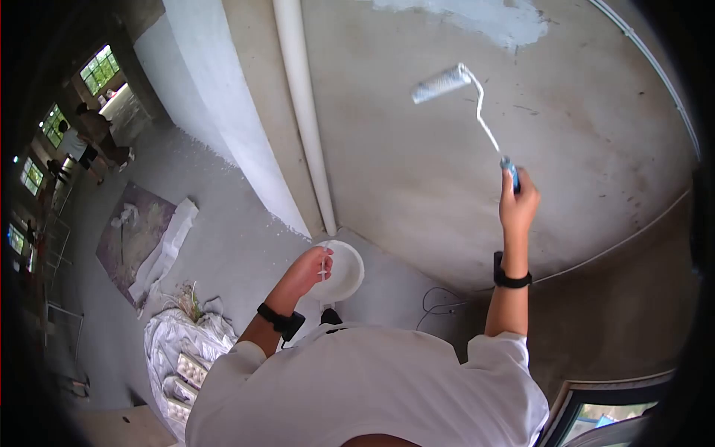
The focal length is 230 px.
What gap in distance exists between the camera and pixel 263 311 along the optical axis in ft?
1.300

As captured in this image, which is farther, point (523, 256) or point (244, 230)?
point (244, 230)

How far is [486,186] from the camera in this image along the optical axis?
2.051 feet

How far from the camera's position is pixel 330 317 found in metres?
1.280

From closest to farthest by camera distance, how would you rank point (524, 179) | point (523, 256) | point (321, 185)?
point (524, 179)
point (523, 256)
point (321, 185)

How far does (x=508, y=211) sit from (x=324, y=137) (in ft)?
2.461

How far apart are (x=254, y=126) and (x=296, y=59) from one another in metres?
0.292

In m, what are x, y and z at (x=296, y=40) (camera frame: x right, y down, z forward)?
(-0.173, -0.507, 0.475)

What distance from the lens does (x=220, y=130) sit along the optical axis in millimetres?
933

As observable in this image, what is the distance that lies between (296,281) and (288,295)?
1.29 inches

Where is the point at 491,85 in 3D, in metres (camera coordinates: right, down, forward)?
(0.303, -0.310, 0.388)

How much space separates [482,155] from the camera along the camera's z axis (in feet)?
1.783

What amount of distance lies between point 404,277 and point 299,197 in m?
0.903

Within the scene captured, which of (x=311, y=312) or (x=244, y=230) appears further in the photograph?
(x=244, y=230)

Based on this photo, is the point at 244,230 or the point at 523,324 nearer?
the point at 523,324

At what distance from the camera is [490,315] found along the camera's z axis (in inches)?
15.42

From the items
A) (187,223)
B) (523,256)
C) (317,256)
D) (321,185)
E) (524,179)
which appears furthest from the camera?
(187,223)

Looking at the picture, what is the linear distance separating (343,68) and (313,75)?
131 mm

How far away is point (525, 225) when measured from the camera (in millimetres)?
332

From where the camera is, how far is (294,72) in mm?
581

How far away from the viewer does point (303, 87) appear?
63.7 centimetres

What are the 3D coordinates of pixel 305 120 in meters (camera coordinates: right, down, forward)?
(-0.191, -0.365, 0.761)

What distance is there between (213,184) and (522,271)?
2226 mm
